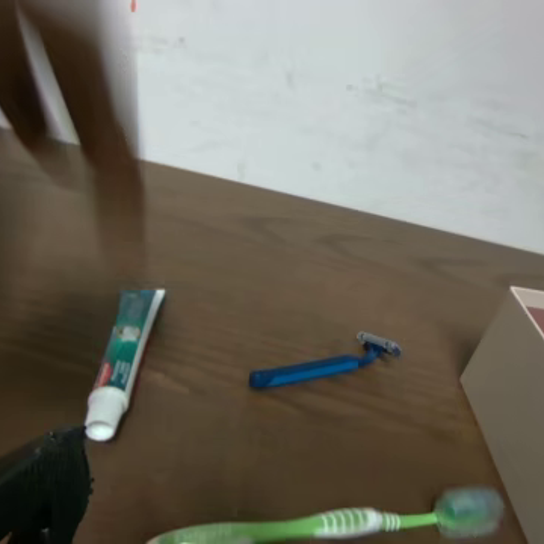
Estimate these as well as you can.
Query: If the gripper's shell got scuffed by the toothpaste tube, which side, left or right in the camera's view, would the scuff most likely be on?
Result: left
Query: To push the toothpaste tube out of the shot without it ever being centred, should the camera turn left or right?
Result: right
